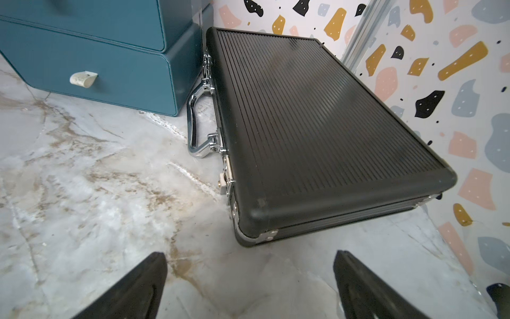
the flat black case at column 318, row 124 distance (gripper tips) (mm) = 129
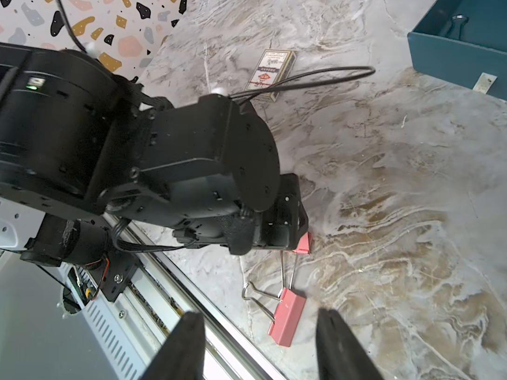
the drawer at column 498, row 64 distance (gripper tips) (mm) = 350
